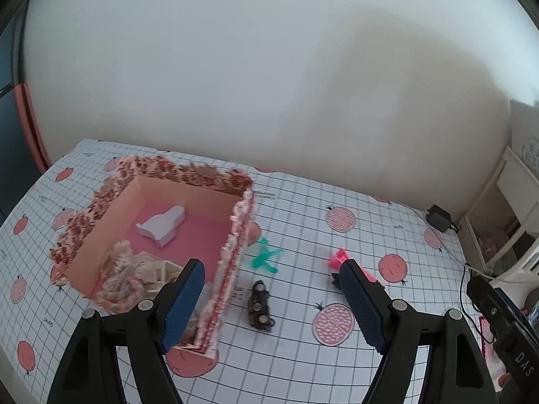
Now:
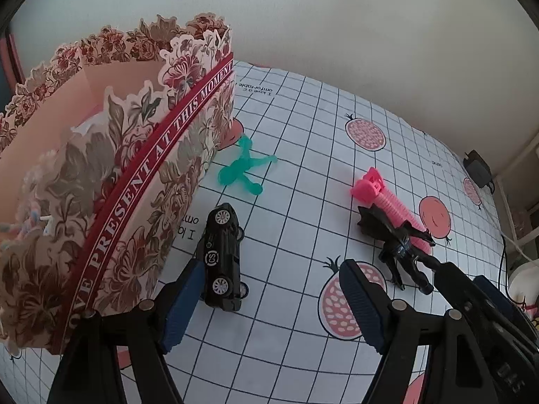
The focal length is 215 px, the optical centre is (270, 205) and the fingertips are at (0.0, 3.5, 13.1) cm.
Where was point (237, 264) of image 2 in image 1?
[268, 309]
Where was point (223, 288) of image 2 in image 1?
[265, 320]
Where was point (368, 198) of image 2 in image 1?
[338, 267]
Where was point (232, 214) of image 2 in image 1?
[264, 285]
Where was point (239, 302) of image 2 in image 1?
[270, 328]
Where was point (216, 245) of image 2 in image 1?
[258, 300]
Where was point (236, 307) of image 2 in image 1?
[269, 331]
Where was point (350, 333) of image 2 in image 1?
[332, 342]
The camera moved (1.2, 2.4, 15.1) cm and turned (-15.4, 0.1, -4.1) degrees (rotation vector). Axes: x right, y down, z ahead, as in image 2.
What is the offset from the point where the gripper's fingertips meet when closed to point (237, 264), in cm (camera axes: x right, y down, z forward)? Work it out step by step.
In image 1: (268, 309)
Lens distortion: small
Corrected for the turn = (268, 309) rotated by (15.4, -0.1, 4.1) degrees = (263, 244)
Disparity in x = 263 - 237 = 26 px
Pixels from centre = 263 - 270 = -7 px
Depth = (focal length * move right - pixels from centre * move ahead) / disparity = (215 * 1.2 - (-7) * 15.1) / 26 = (258 - (-105.7)) / 26 = 363.7 / 26 = 14.0 cm
Right of the camera: about -2.2 cm
Down from the camera: about 4.0 cm
Offset = (right, down, depth) - fingertips = (-2.2, 4.0, 14.0) - (0.0, 3.5, 13.1) = (-2.2, 0.5, 0.9) cm
If I closed now, would that point be between the fingertips? maybe
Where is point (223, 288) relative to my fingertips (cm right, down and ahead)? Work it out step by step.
In image 1: (265, 320)
Lens distortion: large, but it mostly cancels out here
Corrected for the turn = (265, 320) rotated by (15.4, -0.1, 4.1) degrees = (260, 253)
Disparity in x = 260 - 223 = 37 px
Pixels from centre = 260 - 270 = -10 px
Depth = (focal length * move right - pixels from centre * move ahead) / disparity = (215 * 1.2 - (-10) * 15.1) / 37 = (258 - (-151)) / 37 = 409 / 37 = 11.1 cm
Right of the camera: about -2.6 cm
Down from the camera: about 4.6 cm
Offset = (right, down, depth) - fingertips = (-2.6, 4.6, 11.1) - (0.0, 3.5, 13.1) = (-2.6, 1.1, -2.0) cm
If I closed now, would that point be between the fingertips? maybe
